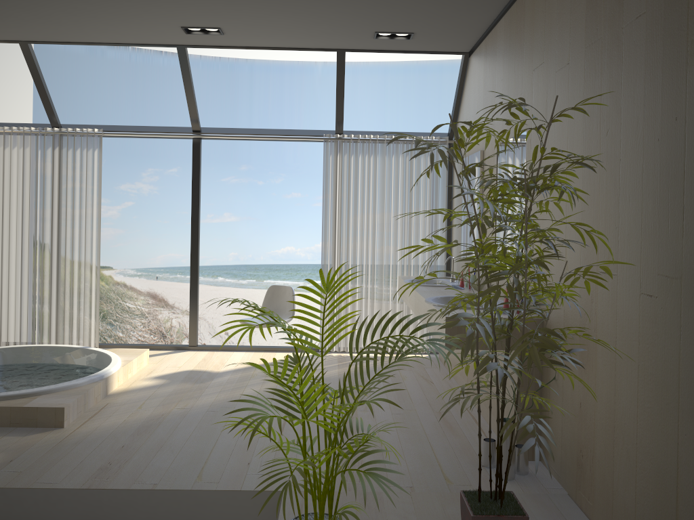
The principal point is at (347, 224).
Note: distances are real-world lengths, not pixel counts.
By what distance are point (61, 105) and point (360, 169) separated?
11.1 m

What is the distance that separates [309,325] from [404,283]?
11263 mm

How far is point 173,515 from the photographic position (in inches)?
111

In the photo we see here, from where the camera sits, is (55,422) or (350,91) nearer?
(55,422)

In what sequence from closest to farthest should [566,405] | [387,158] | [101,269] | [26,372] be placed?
[566,405], [26,372], [387,158], [101,269]

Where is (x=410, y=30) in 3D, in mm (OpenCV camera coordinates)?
(488, -1488, 4617)

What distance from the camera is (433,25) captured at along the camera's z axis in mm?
4479

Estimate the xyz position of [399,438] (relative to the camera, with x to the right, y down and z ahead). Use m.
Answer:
(0.31, 1.27, 3.55)

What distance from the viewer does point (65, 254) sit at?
563 cm

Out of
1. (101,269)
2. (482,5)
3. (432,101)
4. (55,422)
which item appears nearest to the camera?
(55,422)

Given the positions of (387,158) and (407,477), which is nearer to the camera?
(407,477)

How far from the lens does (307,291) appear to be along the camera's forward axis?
16098 mm

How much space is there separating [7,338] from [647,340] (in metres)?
5.54

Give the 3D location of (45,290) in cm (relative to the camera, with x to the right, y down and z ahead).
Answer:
(-284, 63, 566)

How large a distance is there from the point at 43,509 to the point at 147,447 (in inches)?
24.2

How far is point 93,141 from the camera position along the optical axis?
563 cm

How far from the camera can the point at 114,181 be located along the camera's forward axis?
14874 mm

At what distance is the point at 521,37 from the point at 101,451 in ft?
11.3

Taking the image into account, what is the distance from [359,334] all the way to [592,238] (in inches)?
33.0

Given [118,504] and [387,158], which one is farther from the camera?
[387,158]

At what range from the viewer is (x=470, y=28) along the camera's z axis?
4538 mm

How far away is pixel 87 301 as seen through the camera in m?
5.68

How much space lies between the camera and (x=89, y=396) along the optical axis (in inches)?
157
